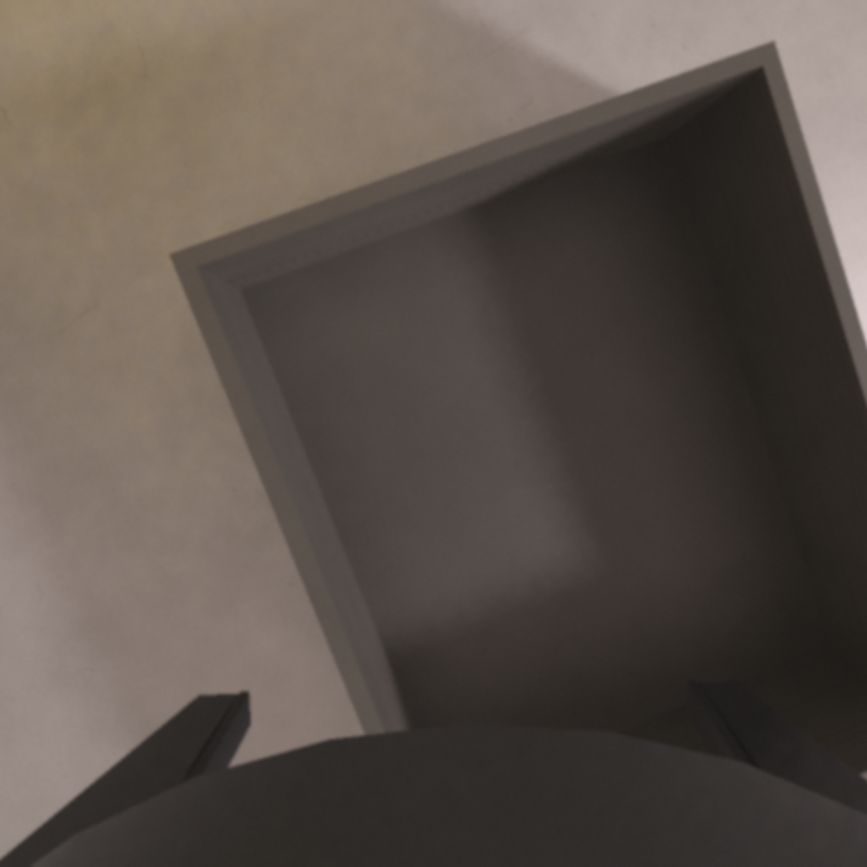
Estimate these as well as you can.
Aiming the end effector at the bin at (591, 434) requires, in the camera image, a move up.
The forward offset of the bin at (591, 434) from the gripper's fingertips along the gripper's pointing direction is 13.7 centimetres.
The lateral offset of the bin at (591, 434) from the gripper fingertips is 3.9 centimetres right.
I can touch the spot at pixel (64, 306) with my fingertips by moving 11.4 centimetres left, 6.2 centimetres up and 12.5 centimetres forward.
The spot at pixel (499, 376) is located 14.1 centimetres from the end effector's fingertips.
